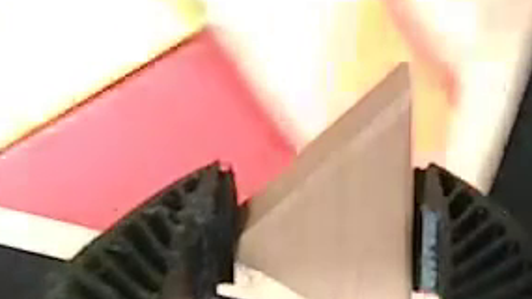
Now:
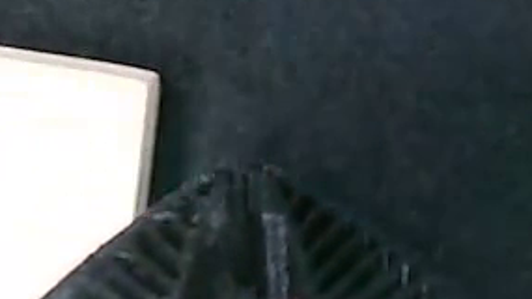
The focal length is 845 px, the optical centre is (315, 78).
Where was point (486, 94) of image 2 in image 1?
out of view
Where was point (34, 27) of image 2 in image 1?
out of view
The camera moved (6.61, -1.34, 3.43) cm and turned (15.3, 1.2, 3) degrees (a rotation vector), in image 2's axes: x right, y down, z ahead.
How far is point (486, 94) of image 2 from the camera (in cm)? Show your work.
In image 1: out of view, so can't triangulate
Depth by eye ≈ 12.6 cm
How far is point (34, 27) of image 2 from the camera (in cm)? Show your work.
In image 1: out of view, so can't triangulate
Depth by eye ≈ 12.5 cm
